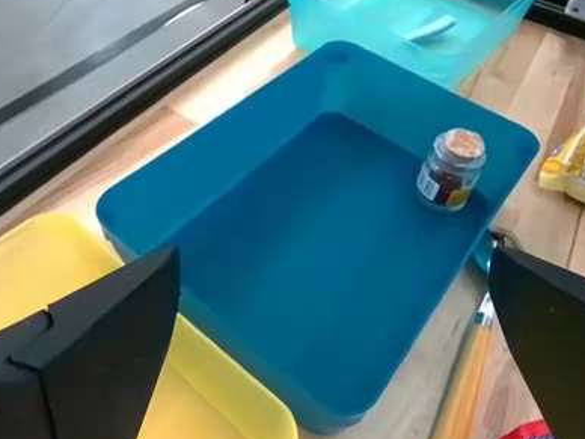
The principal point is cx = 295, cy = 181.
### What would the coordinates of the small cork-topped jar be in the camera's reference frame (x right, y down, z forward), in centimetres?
(11.2, -1.3, 34.6)

